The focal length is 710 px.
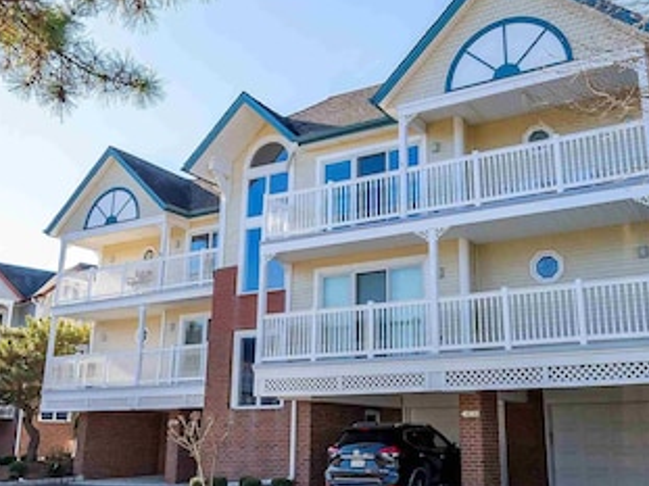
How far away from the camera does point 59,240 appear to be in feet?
82.7

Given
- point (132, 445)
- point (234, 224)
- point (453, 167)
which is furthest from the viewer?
point (132, 445)

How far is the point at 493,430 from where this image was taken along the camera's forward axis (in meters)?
13.7

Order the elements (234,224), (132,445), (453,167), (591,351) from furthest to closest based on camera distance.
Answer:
(132,445), (234,224), (453,167), (591,351)

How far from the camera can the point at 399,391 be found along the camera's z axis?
13.7m

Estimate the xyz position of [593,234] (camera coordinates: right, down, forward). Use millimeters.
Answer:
(5547, -171, 14168)

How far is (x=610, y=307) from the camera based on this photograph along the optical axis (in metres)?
11.9

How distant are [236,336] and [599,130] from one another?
10483 mm

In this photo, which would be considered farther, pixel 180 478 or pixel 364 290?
pixel 180 478

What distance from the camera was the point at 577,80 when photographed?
1326cm

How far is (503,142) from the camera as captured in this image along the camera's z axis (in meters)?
15.6

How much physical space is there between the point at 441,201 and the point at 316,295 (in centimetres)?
435

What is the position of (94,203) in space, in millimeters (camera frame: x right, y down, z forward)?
(-7711, -1394, 24985)

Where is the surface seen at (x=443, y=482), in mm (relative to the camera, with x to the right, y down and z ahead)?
(2500, 4949, 14859)

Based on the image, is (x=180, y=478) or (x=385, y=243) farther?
(x=180, y=478)

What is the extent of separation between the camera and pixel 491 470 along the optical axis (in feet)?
43.8

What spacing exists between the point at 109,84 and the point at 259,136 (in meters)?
13.3

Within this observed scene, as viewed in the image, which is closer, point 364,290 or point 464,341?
point 464,341

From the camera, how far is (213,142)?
1953 centimetres

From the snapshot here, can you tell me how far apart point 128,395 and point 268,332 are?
268 inches

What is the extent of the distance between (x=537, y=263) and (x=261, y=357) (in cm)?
631

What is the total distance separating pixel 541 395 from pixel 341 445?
4.72 metres

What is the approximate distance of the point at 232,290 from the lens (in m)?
19.1
